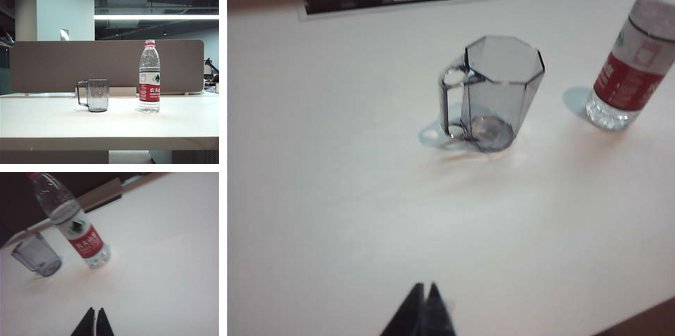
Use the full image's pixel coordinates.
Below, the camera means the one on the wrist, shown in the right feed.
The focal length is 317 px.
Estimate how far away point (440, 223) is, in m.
0.316
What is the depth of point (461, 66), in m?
0.309
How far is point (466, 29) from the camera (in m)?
0.539
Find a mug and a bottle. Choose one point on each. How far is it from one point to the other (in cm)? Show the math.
Mug: pixel (497, 92), depth ≈ 30.4 cm
Bottle: pixel (634, 66), depth ≈ 34.5 cm
Difference in the image plane ≈ 15.8 cm
Depth difference = 34.5 − 30.4 = 4.1 cm
Total distance = √(difference in the image plane² + depth difference²) = √(15.8² + 4.1²) = 16.3 cm
